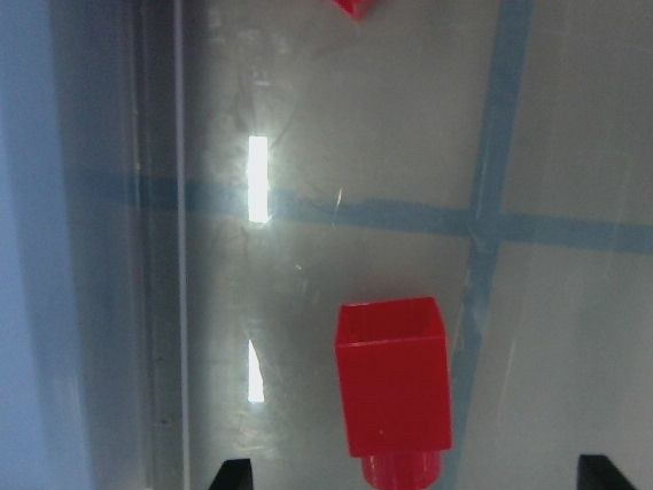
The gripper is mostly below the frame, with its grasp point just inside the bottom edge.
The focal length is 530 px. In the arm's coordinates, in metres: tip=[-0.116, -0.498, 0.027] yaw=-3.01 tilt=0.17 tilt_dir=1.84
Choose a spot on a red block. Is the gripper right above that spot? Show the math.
Red block: at (393, 396)
Where the gripper would land: (411, 468)
Error right in the picture ≈ -0.007 m
Error up in the picture ≈ 0.027 m
Picture right, in the arm's axes = (cos(yaw), sin(yaw)) = (cos(-3.01), sin(-3.01)) = (-0.991, -0.131)
Picture up, in the arm's axes = (-sin(yaw), cos(yaw)) = (0.131, -0.991)
Move = error right × picture right + error up × picture up = -0.007 × (-0.991, -0.131) + 0.027 × (0.131, -0.991) = (0.010, -0.026) m
Target = tip + move = (-0.116, -0.498) + (0.010, -0.026) = (-0.106, -0.524) m
Distance to move = √(0.010² + (-0.026)²) = 0.028 m
Lined up (within 0.02 m)? 0.028 ≥ 0.02, so no
